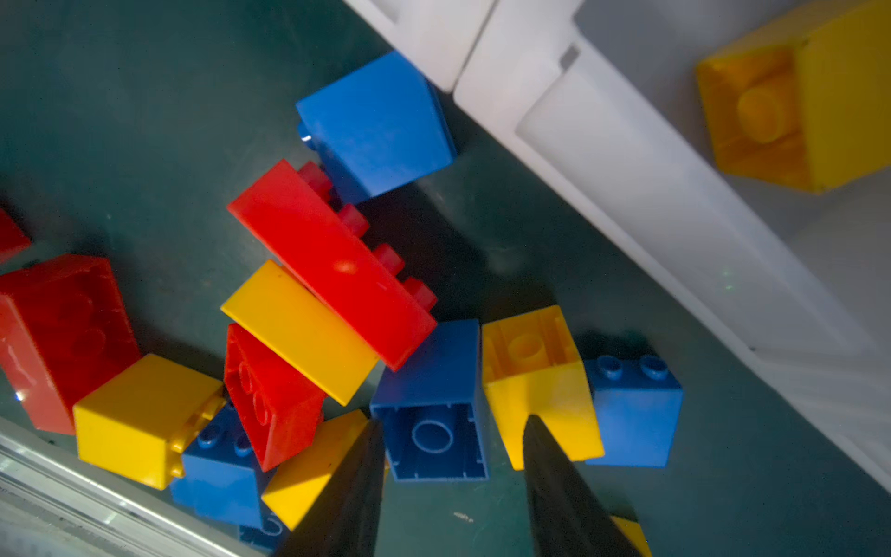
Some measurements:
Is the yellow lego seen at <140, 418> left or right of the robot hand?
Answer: Left.
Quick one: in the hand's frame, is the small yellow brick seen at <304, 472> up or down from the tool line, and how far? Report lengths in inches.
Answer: Down 1.9 inches.
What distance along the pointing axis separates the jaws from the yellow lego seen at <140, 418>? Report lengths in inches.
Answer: 1.0 inches.
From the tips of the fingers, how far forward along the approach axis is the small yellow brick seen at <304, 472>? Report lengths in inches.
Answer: 0.8 inches.
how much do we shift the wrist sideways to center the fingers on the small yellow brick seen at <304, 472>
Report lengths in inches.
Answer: Left 2.3 inches.
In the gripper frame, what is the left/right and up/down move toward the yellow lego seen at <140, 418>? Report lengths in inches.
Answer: Left 4.8 inches; down 1.0 inches.
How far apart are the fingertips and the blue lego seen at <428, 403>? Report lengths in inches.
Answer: 0.4 inches.
